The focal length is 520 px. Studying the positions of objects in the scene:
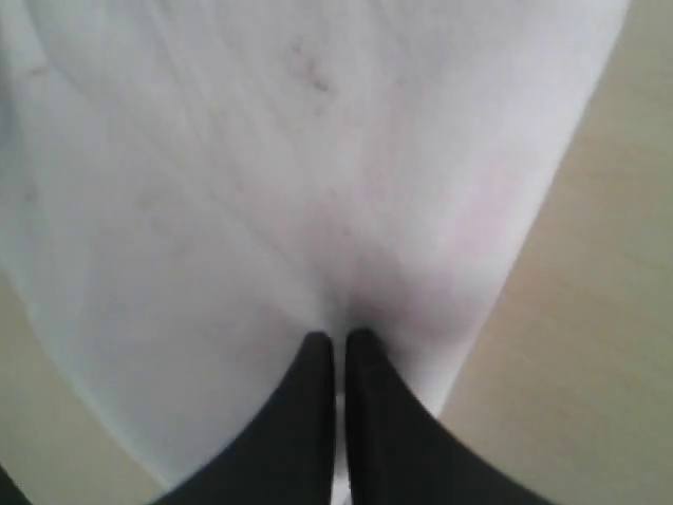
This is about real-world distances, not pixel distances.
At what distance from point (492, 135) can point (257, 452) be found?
83 millimetres

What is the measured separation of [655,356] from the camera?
111 mm

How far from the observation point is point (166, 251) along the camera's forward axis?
0.529 ft

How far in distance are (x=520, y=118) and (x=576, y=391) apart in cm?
6.3

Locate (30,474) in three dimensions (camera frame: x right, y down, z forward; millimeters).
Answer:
(-143, 104, 249)

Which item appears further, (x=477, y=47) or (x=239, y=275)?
(x=239, y=275)

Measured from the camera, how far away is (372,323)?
13.4cm

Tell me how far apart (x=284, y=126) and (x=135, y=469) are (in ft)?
0.493

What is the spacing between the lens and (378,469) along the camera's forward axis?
69 millimetres

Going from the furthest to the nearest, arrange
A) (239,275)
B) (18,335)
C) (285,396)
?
(18,335) → (239,275) → (285,396)

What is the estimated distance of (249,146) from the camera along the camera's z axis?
0.460 feet

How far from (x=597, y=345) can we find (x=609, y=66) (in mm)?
60

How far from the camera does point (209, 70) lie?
14.3cm

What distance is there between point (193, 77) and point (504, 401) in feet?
0.389

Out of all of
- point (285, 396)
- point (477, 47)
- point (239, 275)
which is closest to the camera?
point (285, 396)

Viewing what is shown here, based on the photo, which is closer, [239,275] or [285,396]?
[285,396]

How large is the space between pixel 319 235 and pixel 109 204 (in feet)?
0.250

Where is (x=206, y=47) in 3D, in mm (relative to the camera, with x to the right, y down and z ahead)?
(-36, -57, 142)

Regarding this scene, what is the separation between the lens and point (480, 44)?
11.4 centimetres

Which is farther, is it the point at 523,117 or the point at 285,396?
the point at 523,117

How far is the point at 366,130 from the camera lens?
0.126 meters

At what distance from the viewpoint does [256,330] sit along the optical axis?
5.99 inches

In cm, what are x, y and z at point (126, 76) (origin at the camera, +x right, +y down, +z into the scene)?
(-6.3, -5.3, 15.5)
